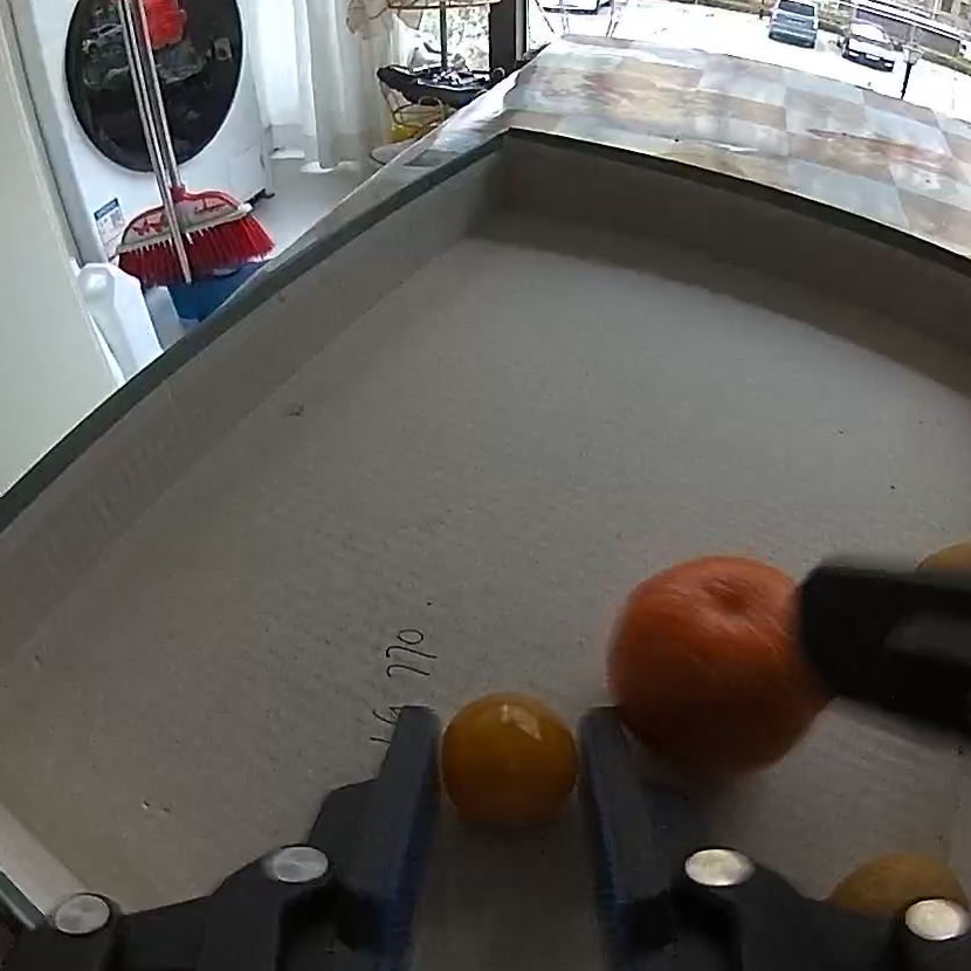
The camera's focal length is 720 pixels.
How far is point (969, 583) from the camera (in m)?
0.064
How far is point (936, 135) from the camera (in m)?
0.422
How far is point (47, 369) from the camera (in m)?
0.777
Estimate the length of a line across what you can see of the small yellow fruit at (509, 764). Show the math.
Physical size ≈ 2.2 cm
Edge pixels: (509, 693), (509, 826)
Size in pixels = 826 - 693 = 133 px
